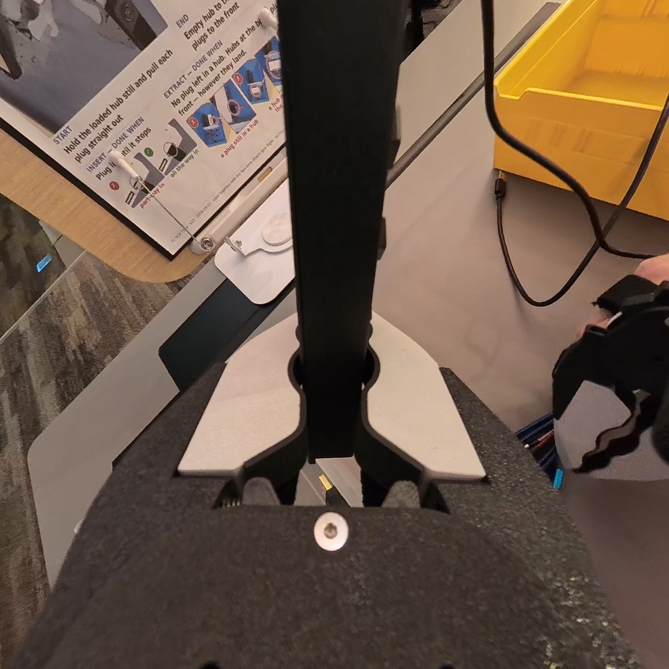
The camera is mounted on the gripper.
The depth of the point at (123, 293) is 1799mm.
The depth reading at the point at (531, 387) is 265mm.
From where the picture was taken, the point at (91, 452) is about 414mm away.
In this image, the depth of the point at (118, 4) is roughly 202mm.
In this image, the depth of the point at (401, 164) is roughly 422mm.
